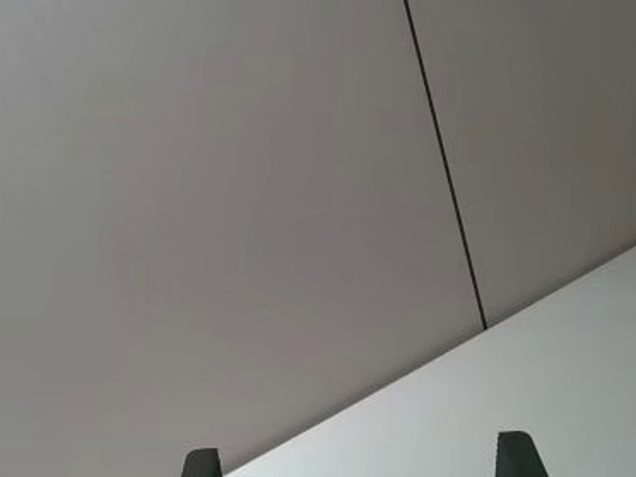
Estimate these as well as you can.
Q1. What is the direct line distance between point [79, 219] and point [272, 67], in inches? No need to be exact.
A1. 7

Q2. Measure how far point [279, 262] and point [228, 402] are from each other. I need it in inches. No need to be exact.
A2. 5

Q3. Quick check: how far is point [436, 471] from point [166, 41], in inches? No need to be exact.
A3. 15

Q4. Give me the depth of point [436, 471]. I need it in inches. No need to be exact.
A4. 20

